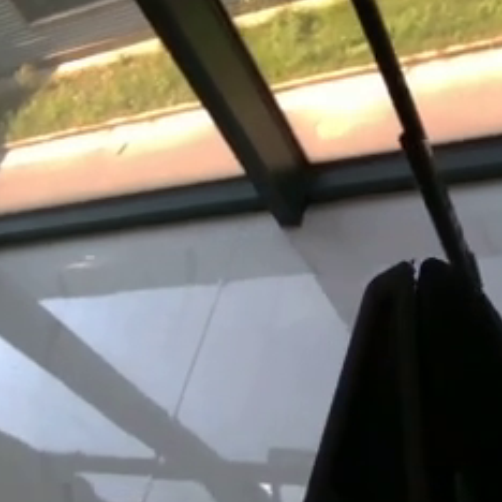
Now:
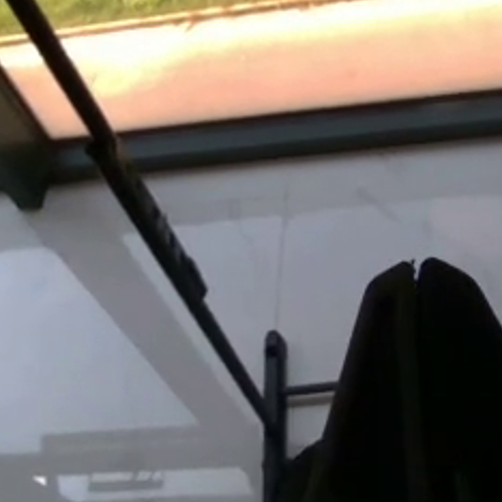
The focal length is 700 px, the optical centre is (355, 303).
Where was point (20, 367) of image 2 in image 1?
[281, 370]
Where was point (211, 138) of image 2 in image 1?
[454, 159]
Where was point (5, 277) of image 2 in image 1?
[266, 290]
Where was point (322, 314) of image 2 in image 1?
out of view
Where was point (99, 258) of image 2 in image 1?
[350, 272]
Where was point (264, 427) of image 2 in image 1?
out of view
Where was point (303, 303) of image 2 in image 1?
out of view
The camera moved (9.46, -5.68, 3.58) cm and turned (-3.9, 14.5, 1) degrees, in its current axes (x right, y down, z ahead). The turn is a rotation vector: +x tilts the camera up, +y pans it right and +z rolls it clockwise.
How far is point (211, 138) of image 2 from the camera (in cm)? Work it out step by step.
In image 1: (454, 159)
Lens distortion: small
With the camera's turn undone = (454, 159) rotated by (3.9, -14.5, -1) degrees = (273, 109)
Parallax in x = 273 - 211 = 62 px
Pixels from centre = 273 - 355 = -82 px
Depth = (focal length · move right - pixels from centre · move ahead) / parallax = (700 · 9.46 - (-82) · 3.58) / 62 = (6622 - (-293.56)) / 62 = 6915.56 / 62 = 111.5 cm
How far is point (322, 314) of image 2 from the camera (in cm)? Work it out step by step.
In image 1: out of view, so can't triangulate
Depth by eye ≈ 100.6 cm
